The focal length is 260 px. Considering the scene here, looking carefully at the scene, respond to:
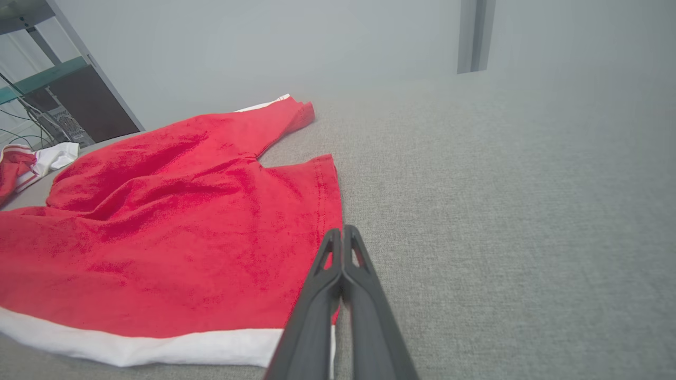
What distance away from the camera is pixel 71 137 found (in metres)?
1.230

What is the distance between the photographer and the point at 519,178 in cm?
17.7

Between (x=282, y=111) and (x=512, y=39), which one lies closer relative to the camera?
(x=282, y=111)

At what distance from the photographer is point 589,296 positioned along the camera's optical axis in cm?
11.8

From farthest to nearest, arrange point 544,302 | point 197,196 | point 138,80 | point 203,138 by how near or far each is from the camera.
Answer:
point 138,80, point 203,138, point 197,196, point 544,302

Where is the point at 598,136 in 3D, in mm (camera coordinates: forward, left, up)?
(193, -201, 57)

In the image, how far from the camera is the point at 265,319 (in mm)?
141

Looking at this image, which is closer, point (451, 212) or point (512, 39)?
point (451, 212)

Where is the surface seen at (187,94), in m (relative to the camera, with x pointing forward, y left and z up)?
(0.725, 0.422, 0.328)

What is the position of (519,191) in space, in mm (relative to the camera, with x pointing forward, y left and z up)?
(169, -119, 13)

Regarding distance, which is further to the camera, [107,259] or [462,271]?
[107,259]

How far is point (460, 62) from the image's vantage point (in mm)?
588

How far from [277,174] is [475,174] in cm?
15.4

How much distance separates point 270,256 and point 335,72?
23.53 inches

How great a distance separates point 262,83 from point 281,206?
608 mm

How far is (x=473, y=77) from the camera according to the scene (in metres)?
0.327

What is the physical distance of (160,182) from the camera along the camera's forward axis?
22.9 cm

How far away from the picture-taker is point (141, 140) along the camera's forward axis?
283 millimetres

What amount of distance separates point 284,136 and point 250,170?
7.9 cm

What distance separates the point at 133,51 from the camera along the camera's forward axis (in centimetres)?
65.9

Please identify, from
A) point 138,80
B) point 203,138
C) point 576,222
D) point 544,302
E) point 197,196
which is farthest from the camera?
point 138,80

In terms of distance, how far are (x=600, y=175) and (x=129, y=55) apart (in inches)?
37.82

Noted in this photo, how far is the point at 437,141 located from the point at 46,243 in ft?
1.073
